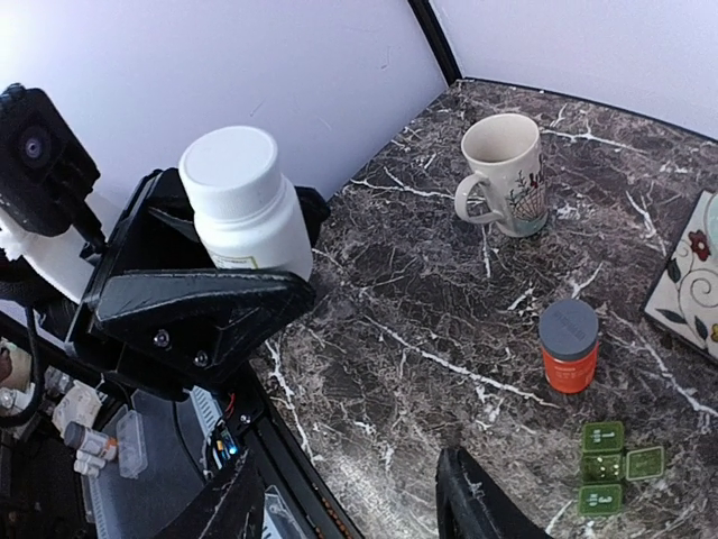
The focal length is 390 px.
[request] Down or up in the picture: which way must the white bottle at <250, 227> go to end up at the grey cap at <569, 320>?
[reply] down
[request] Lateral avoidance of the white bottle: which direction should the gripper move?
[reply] right
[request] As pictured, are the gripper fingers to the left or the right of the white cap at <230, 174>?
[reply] right
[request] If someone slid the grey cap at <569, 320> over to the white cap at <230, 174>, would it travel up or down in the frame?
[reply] up
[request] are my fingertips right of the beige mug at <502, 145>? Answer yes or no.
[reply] no
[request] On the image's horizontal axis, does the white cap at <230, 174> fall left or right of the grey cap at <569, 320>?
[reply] left
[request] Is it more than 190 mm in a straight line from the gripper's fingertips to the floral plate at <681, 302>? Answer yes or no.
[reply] yes
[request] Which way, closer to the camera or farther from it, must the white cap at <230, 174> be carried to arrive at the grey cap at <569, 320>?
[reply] farther
